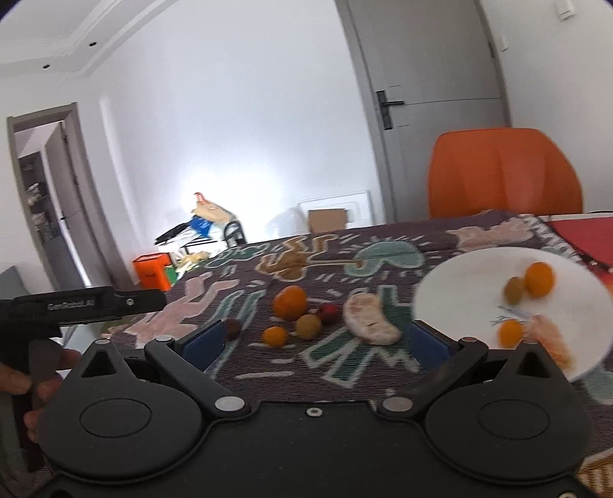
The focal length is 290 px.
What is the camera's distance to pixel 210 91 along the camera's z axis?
164.4 cm

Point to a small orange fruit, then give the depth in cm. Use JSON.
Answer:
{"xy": [275, 335], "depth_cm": 28.8}

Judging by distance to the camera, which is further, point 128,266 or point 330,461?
point 128,266

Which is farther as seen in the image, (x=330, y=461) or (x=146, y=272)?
(x=146, y=272)

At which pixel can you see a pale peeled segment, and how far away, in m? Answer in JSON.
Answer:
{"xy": [369, 323], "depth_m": 0.272}

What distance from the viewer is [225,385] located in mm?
250

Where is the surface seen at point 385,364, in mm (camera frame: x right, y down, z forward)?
(62, 97, 232)

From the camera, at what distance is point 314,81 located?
4.869 ft

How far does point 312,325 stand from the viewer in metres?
0.290

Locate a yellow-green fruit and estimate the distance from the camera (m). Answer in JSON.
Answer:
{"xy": [309, 325], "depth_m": 0.290}

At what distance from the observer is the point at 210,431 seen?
0.047 m

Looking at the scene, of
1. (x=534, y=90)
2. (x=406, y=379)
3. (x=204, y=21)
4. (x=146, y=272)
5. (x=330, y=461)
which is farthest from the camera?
(x=146, y=272)

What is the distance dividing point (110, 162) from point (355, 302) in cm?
281.4

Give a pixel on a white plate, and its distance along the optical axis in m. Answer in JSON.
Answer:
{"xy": [456, 303], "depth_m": 0.262}

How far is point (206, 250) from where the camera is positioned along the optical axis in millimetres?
1943

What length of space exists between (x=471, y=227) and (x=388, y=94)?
132.2 centimetres

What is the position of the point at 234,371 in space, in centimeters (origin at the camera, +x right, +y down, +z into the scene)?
(-8.3, 12.0, 26.7)

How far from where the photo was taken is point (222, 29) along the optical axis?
1420 millimetres

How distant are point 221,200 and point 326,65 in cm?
118.5

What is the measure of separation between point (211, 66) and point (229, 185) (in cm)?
88.6

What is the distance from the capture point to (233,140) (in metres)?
1.766

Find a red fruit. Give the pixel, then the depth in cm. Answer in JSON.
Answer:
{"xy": [327, 311], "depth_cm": 30.5}

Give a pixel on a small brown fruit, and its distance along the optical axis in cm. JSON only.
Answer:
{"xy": [232, 327], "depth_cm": 31.4}
